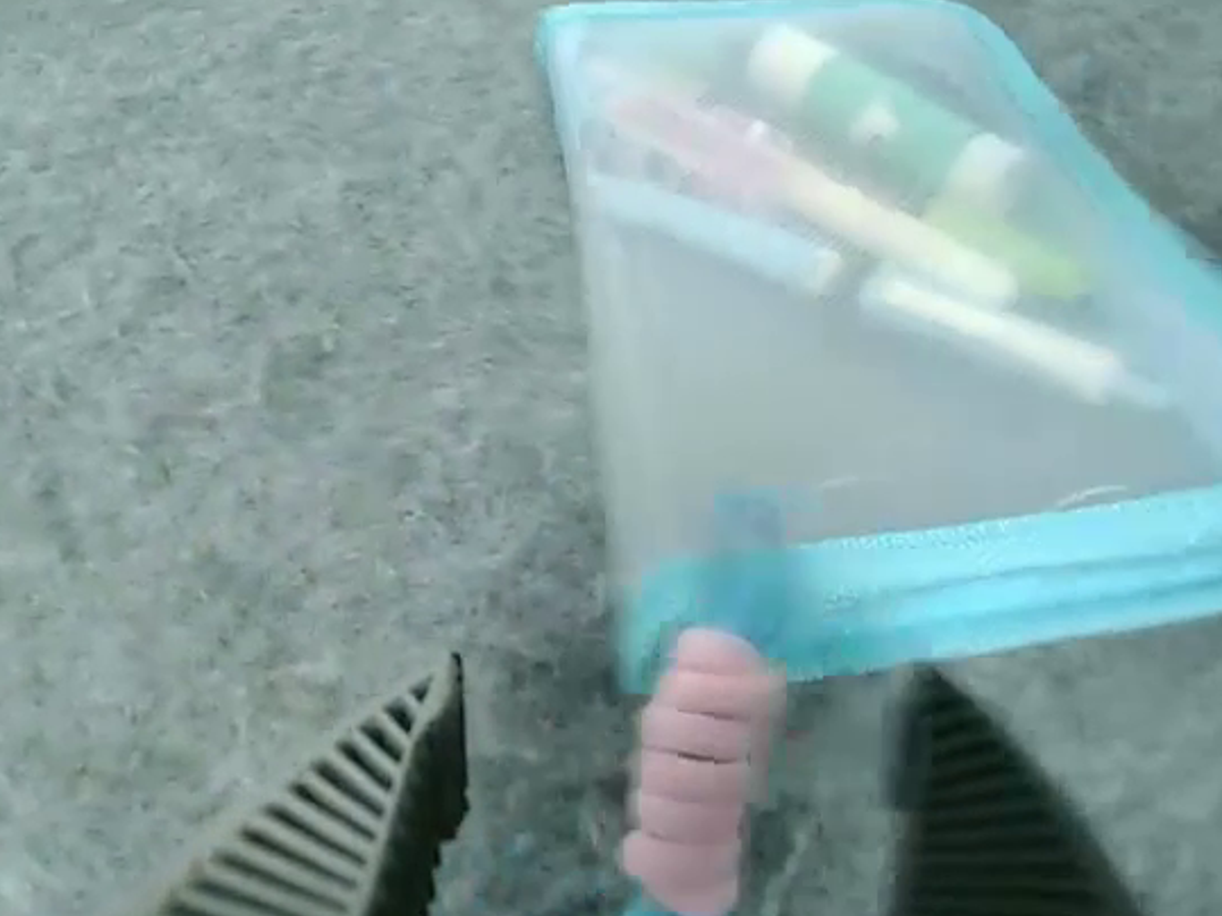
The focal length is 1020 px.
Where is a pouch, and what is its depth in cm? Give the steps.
Position in the image: (842, 434)
Endpoints: (591, 355), (1221, 272)
Apparent size = sqrt((1221 - 591)^2 + (355 - 272)^2) = 635 px
True size ≈ 13.3 cm
Depth = focal length * true size / apparent size = 1020 * 13.3 / 635 = 21.4 cm
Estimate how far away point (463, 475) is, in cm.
21.4
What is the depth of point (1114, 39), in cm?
24.6
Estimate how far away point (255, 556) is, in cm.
21.1
